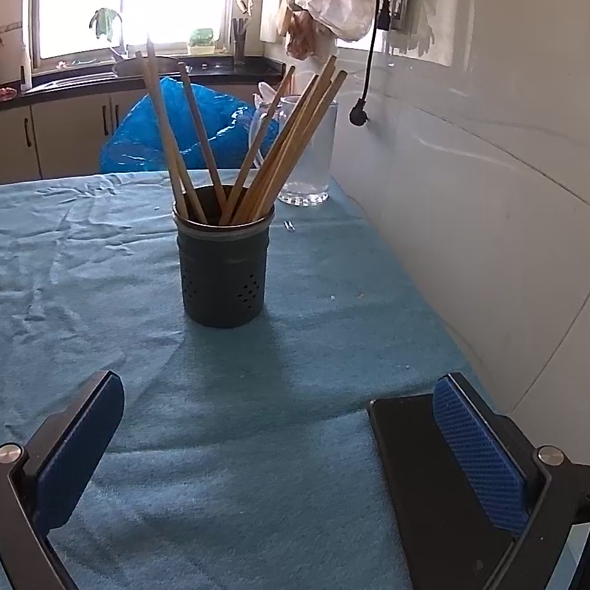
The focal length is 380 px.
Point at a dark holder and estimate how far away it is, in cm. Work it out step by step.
Pixel: (222, 260)
Opposite edges: (179, 252), (265, 262)
Size in the image = √((265 − 179)² + (262 − 252)²) = 87 px
True size ≈ 7.0 cm
Depth = focal length × true size ÷ size in the image = 380 × 7.0 ÷ 87 = 30.6 cm
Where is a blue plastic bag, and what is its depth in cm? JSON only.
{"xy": [134, 147], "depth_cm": 77.2}
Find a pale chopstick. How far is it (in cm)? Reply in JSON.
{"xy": [188, 89], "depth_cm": 30.1}
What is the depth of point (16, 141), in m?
1.278
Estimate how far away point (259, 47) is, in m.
1.705
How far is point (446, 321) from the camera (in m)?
0.508
